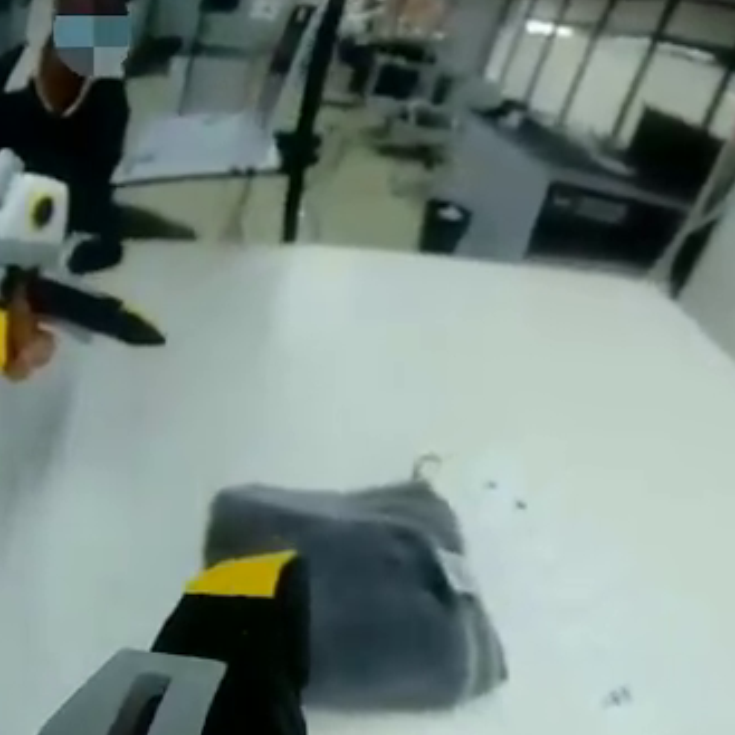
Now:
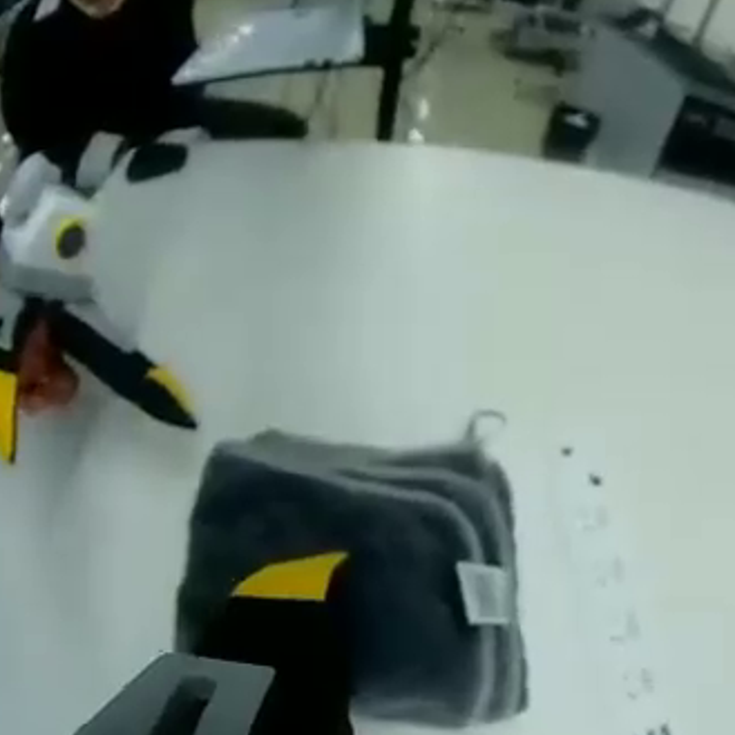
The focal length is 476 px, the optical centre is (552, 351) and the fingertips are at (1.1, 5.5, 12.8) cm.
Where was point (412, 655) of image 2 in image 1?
[400, 643]
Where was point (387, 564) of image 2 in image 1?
[370, 566]
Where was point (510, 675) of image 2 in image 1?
[489, 645]
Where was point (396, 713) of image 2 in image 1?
[392, 695]
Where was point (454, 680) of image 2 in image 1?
[443, 661]
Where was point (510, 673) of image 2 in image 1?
[488, 644]
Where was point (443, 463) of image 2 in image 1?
[402, 494]
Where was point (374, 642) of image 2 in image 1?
[364, 634]
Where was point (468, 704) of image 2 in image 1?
[458, 680]
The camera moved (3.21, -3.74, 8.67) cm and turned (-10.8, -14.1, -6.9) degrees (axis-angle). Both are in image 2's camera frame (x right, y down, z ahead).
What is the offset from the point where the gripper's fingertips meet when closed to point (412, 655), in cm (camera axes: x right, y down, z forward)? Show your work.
In image 1: (400, 643)
Lens distortion: too large to triangulate
Depth by eye ≈ 19.0 cm
Right of the camera ≈ -6.8 cm
Down from the camera ≈ 14.8 cm
From the fingertips = (right, down, depth) - fingertips = (-6.8, 14.8, 19.0) - (1.1, 5.5, 12.8) = (-7.9, 9.3, 6.2) cm
Between the fingers? no
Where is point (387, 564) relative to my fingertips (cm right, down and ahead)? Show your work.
In image 1: (370, 566)
Lens distortion: noticeable, but triangulation still works here
With the camera's turn undone = (370, 566) rotated by (10.8, 14.1, 6.9) degrees = (485, 442)
Shift in y = 442 - 564 = -122 px
Pixels from centre = 442 - 351 = 91 px
Depth = (focal length · move down - pixels from centre · move ahead) / shift = (476 · (-3.74) - 91 · 8.67) / (-122) = (-1780.24 - 788.97) / (-122) = -2569.21 / (-122) = 21.1 cm
Right of the camera ≈ -8.3 cm
Down from the camera ≈ 10.6 cm
From the fingertips = (right, down, depth) - fingertips = (-8.3, 10.6, 21.1) - (1.1, 5.5, 12.8) = (-9.4, 5.1, 8.3) cm
Between the fingers? no
